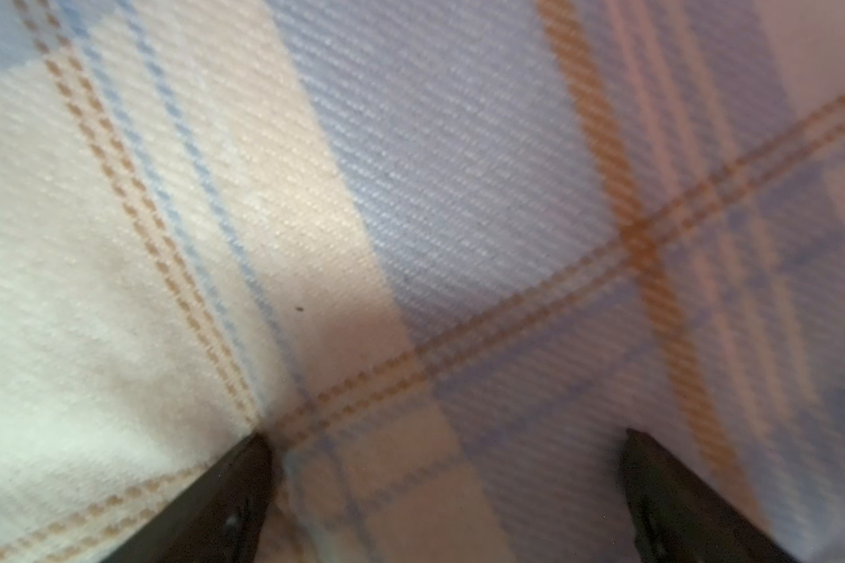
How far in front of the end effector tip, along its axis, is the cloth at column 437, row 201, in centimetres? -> 2.9
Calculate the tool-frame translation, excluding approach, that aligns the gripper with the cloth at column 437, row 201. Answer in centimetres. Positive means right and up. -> [-0.2, 5.4]
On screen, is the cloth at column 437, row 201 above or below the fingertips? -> above
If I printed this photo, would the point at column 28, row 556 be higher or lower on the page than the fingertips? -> lower
